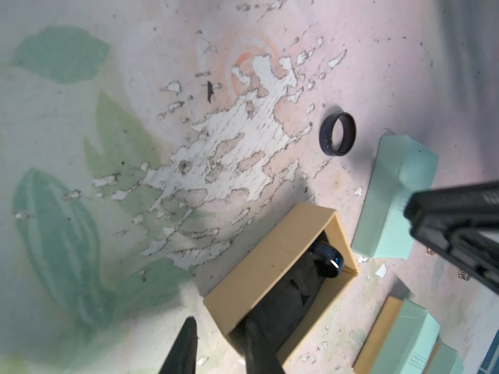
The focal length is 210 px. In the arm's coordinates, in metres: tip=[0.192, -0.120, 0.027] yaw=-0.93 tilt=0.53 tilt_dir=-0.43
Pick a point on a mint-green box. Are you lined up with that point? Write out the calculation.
Mint-green box: pixel (446, 361)
Spot straight below the gripper: (220, 319)
Error right in the picture ≈ 0.292 m
Error up in the picture ≈ -0.158 m
Picture right, in the arm's axes = (cos(yaw), sin(yaw)) = (cos(-0.93), sin(-0.93)) = (0.598, -0.802)
Picture up, in the arm's axes = (-sin(yaw), cos(yaw)) = (0.802, 0.598)
Move = error right * picture right + error up * picture up = 0.292 * (0.598, -0.802) + (-0.158) * (0.802, 0.598) = (0.048, -0.329) m
New position = tip + move = (0.192, -0.120) + (0.048, -0.329) = (0.240, -0.449) m
Distance to move = sqrt(0.048^2 + (-0.329)^2) = 0.332 m
Lined up (within 0.02 m)? 0.332 >= 0.02, so no
